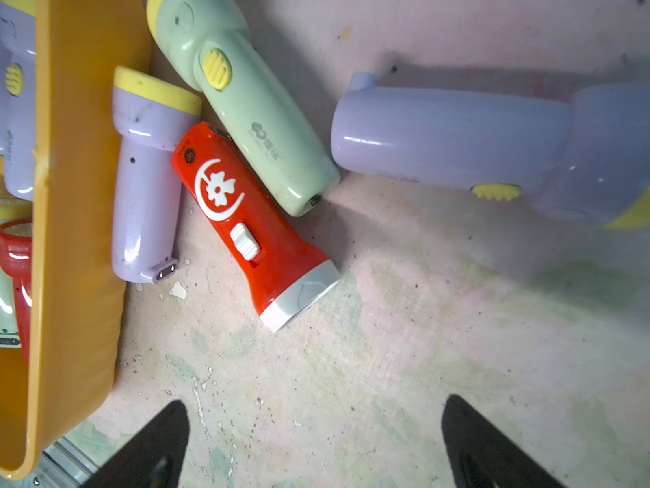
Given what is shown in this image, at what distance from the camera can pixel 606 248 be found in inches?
5.31

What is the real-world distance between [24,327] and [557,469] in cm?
37.5

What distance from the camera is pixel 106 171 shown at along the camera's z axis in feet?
0.52

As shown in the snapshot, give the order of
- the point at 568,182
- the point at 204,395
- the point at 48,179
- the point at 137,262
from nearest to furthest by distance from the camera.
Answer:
1. the point at 568,182
2. the point at 48,179
3. the point at 137,262
4. the point at 204,395

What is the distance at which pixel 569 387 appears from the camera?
0.476ft

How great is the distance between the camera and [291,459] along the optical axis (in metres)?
0.20

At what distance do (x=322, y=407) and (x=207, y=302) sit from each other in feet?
0.36

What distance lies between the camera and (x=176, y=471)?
0.266ft

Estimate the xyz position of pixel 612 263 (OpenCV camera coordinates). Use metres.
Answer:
(0.132, 0.008, 0.135)

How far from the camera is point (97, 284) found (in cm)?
17.9

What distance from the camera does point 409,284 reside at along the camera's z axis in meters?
0.16

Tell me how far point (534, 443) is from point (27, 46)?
14.27 inches

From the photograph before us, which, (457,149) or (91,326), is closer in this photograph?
(457,149)

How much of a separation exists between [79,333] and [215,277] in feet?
0.32

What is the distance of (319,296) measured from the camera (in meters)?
0.13

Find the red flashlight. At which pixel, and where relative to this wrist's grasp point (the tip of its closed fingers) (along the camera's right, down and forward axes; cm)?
(252, 224), offset (-3.3, -6.3, 4.9)

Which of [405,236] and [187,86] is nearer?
[405,236]

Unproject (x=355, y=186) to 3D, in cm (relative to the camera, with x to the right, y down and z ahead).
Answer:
(1.7, -3.1, 16.2)
